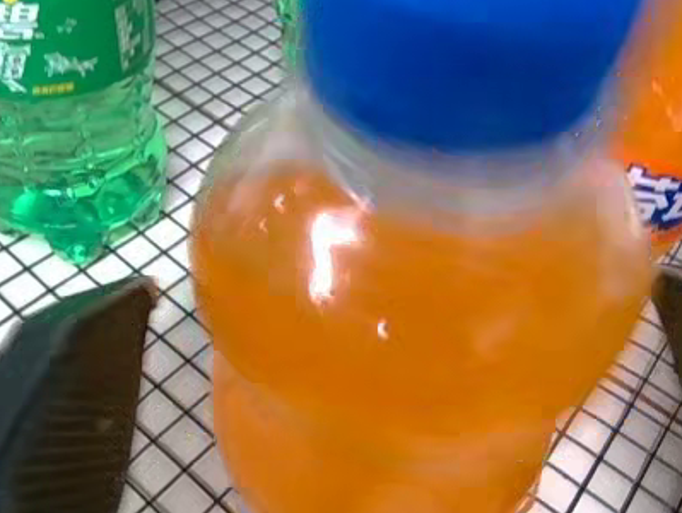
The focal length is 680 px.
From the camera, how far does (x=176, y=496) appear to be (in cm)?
17.5

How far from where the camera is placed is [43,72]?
17.7 centimetres

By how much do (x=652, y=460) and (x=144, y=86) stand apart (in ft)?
0.65

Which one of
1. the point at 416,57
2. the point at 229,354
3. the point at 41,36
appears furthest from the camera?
the point at 41,36

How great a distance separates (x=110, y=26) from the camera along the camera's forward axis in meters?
0.18

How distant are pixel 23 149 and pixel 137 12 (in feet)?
0.18

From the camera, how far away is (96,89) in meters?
0.19

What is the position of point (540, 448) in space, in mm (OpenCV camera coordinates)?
(30, 29, 101)

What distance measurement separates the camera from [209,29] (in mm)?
332

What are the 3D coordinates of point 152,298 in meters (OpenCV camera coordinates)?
(-0.028, 0.006, 0.098)

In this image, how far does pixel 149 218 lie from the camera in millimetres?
241

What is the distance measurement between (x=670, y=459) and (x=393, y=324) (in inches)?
7.08

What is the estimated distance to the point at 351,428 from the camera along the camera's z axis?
0.08 meters

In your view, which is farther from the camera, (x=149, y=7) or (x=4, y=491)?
(x=149, y=7)

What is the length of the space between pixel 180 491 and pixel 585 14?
16.2 centimetres

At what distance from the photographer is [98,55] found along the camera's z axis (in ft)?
0.60

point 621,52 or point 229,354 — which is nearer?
point 621,52

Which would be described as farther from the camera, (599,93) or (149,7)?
(149,7)

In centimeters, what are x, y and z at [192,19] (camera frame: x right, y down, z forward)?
(-7.5, -11.8, 33.5)

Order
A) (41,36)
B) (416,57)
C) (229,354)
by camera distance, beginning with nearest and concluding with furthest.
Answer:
(416,57)
(229,354)
(41,36)

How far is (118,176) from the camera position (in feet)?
0.73
